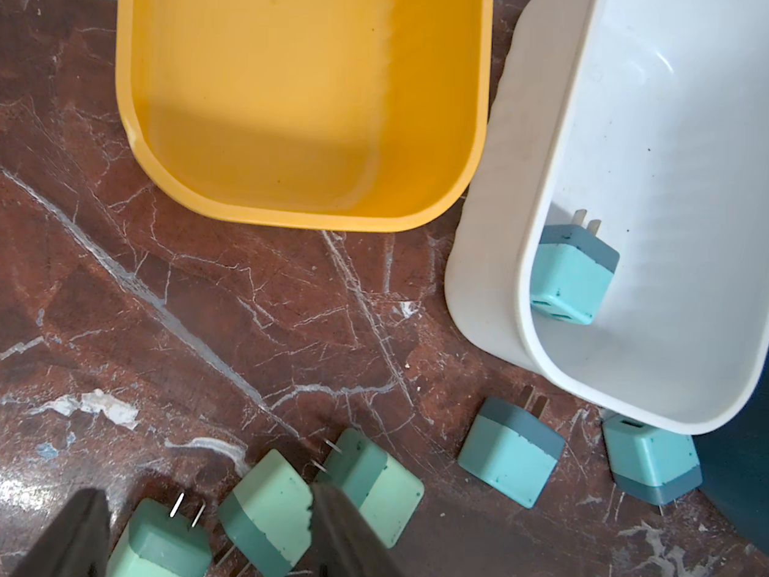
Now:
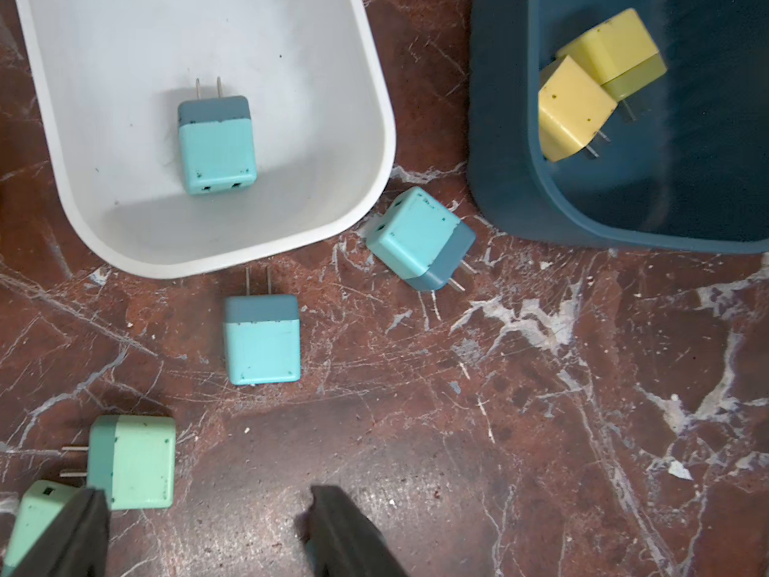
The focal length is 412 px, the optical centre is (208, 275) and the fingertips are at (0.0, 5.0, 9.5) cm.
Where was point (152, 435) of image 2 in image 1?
[410, 482]
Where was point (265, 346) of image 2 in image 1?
[523, 465]
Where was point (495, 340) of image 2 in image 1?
[641, 563]
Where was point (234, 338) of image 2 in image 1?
[504, 442]
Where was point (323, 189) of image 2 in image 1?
[605, 361]
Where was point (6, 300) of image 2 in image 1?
[328, 275]
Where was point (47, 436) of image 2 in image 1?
[296, 414]
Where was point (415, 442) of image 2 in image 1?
out of view
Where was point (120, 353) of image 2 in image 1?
[387, 385]
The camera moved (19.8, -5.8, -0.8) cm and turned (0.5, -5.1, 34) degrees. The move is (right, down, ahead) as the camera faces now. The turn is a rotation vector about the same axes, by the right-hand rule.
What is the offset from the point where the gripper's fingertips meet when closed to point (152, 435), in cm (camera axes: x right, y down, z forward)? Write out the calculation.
Same point in image 1: (410, 482)
Lens distortion: small
Without the rotation = (410, 482) rotated by (-0.5, 5.1, -34) degrees = (546, 330)
Disparity in x = 546 - 152 = 394 px
Pixels from centre = 546 - 208 = 338 px
Depth = (focal length × move right - pixels from centre × move ahead) / disparity = (412 × 19.8 - 338 × (-0.8)) / 394 = (8157.6 - (-270.4)) / 394 = 8428 / 394 = 21.4 cm
Right of the camera ≈ -2.9 cm
Down from the camera ≈ 7.8 cm
From the fingertips = (right, down, depth) - fingertips = (-2.9, 7.8, 21.4) - (0.0, 5.0, 9.5) = (-2.9, 2.8, 11.9) cm
If I closed now, would that point be between the fingertips? no
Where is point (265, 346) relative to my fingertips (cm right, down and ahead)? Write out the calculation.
Same point in image 1: (523, 465)
Lens distortion: small
Without the rotation = (523, 465) rotated by (-0.5, 5.1, -34) degrees = (645, 247)
Disparity in x = 645 - 265 = 380 px
Pixels from centre = 645 - 208 = 437 px
Depth = (focal length × move right - pixels from centre × move ahead) / disparity = (412 × 19.8 - 437 × (-0.8)) / 380 = (8157.6 - (-349.6)) / 380 = 8507.2 / 380 = 22.4 cm
Right of the camera ≈ 3.1 cm
Down from the camera ≈ 3.6 cm
From the fingertips = (right, down, depth) - fingertips = (3.1, 3.6, 22.4) - (0.0, 5.0, 9.5) = (3.1, -1.4, 12.9) cm
If I closed now, would that point be between the fingertips? no
